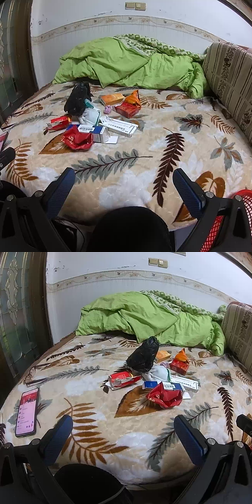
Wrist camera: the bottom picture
the crumpled red foil wrapper seen at 165,397 z-depth = 26.9 cm
the leaf-patterned blanket seen at 89,415 z-depth = 25.4 cm
the black plastic bag seen at 143,357 z-depth = 33.6 cm
the spot at 210,384 z-depth = 37.2 cm
the spot at 81,363 z-depth = 46.0 cm
the spot at 68,311 z-depth = 92.0 cm
